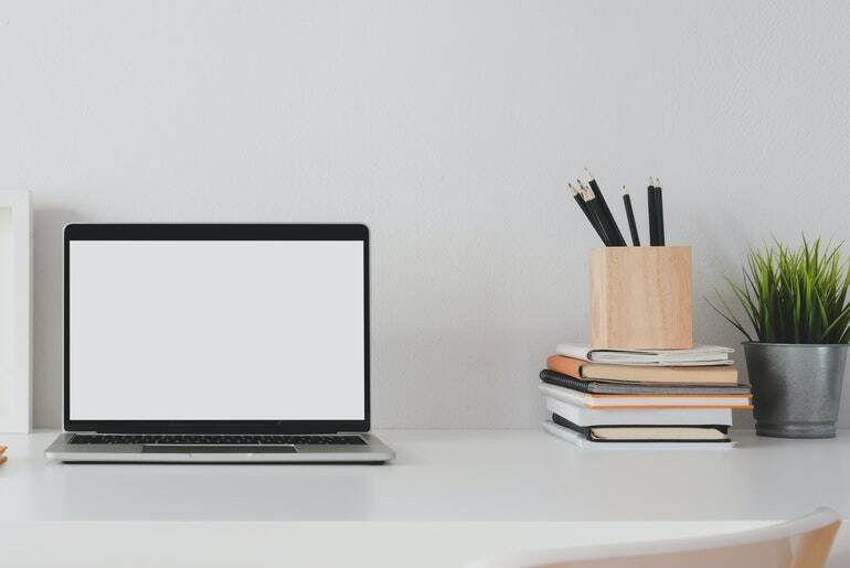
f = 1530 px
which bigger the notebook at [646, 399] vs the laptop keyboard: The laptop keyboard
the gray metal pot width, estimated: 0.11 meters
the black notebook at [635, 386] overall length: 0.20 meters
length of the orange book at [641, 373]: 0.18 meters
